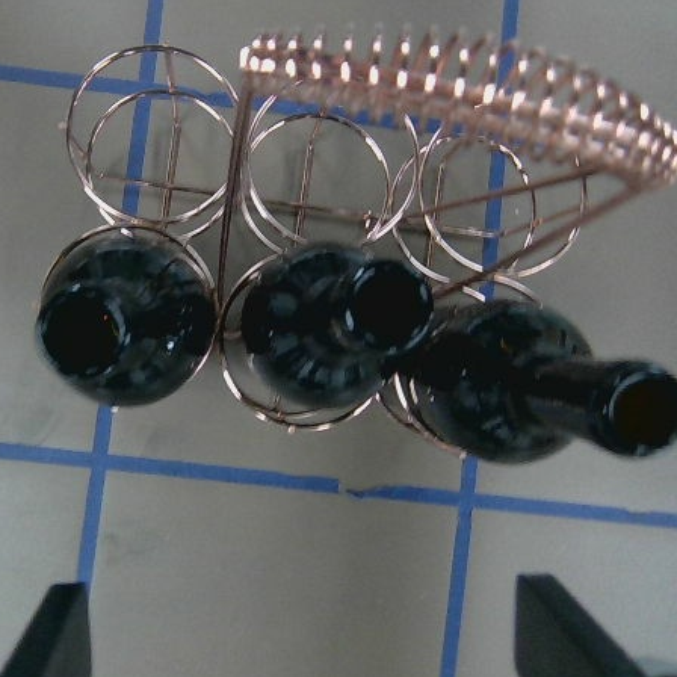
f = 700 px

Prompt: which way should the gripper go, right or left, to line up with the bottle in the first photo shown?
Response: left

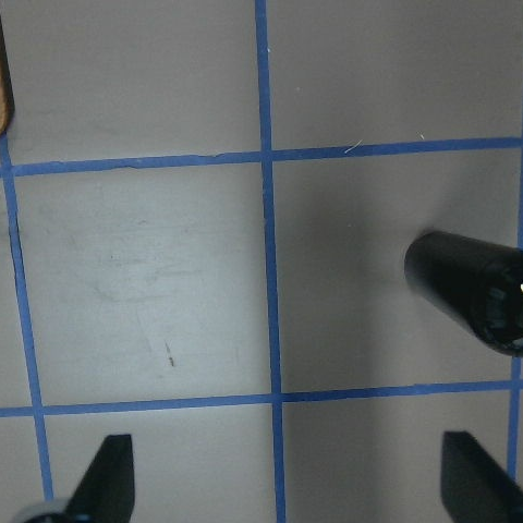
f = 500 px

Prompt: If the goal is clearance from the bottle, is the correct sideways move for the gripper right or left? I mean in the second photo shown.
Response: left

